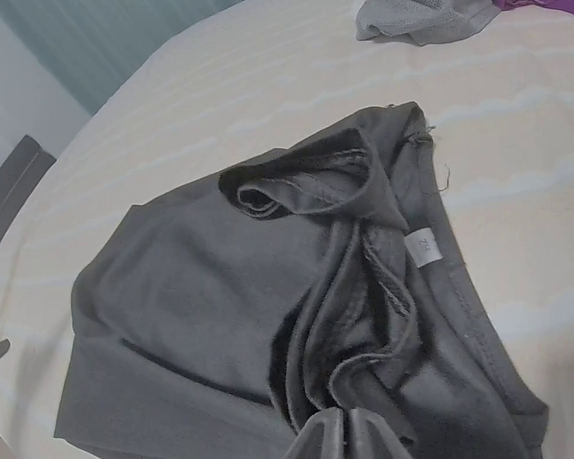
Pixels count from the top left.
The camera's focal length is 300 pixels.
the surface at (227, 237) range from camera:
6.8 inches
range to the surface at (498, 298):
4.5 inches
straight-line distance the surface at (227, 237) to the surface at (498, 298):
5.7 inches
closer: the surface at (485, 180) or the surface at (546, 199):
the surface at (546, 199)
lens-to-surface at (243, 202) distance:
7.1 inches
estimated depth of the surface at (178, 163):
13.2 inches
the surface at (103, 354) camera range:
7.4 inches
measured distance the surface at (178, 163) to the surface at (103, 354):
8.5 inches
